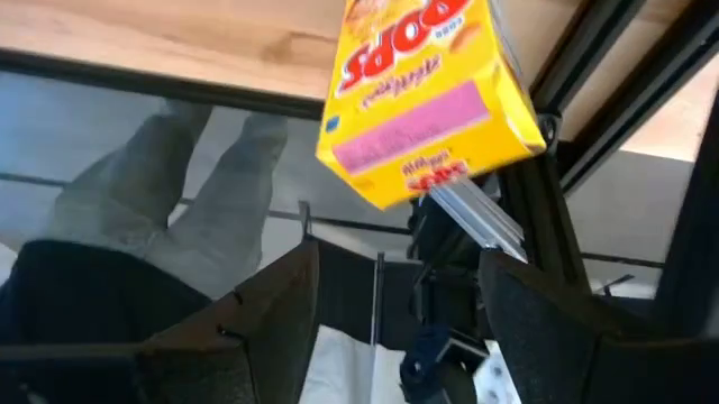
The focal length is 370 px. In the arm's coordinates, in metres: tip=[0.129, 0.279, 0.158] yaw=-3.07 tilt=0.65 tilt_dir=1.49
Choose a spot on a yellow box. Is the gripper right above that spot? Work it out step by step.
Yellow box: pixel (421, 95)
Spot straight below the gripper: (409, 162)
Offset right in the picture ≈ 0.002 m
Offset up in the picture ≈ 0.021 m
Picture right, in the arm's axes = (cos(yaw), sin(yaw)) = (cos(-3.07), sin(-3.07)) = (-0.997, -0.072)
Picture up, in the arm's axes = (-sin(yaw), cos(yaw)) = (0.072, -0.997)
Move = offset right * picture right + offset up * picture up = 0.002 * (-0.997, -0.072) + 0.021 * (0.072, -0.997) = (0.000, -0.021) m
New position = tip + move = (0.129, 0.279) + (0.000, -0.021) = (0.129, 0.258) m
Distance to move = sqrt(0.000^2 + (-0.021)^2) = 0.021 m
Lined up (within 0.02 m)? 0.021 >= 0.02, so no
